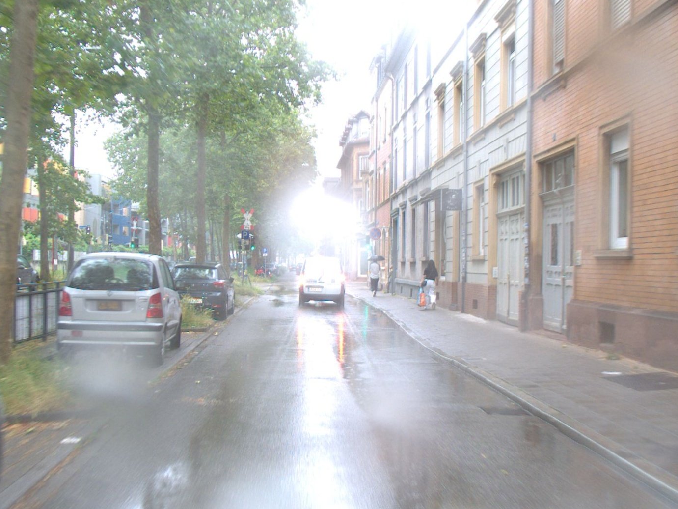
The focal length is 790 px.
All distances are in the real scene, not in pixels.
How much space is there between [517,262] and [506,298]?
4.29ft

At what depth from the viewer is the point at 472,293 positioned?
2215 cm

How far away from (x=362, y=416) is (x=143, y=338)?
432cm

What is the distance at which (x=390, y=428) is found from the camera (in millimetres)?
7488

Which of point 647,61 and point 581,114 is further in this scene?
point 581,114

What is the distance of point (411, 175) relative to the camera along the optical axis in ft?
115

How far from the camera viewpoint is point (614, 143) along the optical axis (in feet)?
43.2

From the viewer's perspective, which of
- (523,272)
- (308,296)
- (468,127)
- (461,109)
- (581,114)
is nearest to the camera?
(581,114)

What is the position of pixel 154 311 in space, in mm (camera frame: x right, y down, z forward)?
(-2632, 776, 11225)

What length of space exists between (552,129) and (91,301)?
377 inches

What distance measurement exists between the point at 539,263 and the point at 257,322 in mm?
7509

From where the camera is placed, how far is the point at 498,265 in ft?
67.1

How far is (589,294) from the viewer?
13.8m

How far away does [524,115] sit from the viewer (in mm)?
17677

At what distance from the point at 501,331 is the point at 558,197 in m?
3.07

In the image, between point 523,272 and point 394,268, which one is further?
point 394,268

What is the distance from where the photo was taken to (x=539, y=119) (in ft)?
54.9

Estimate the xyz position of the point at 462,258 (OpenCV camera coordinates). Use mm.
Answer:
(3881, 120, 25008)

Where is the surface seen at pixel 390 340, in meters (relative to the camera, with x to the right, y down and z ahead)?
(2.48, 3.97, 38.47)

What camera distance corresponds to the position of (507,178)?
785 inches

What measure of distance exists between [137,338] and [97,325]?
0.59 meters

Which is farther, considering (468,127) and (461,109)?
(461,109)

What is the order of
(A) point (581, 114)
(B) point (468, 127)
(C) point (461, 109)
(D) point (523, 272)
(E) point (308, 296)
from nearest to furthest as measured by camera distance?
(A) point (581, 114), (D) point (523, 272), (B) point (468, 127), (C) point (461, 109), (E) point (308, 296)
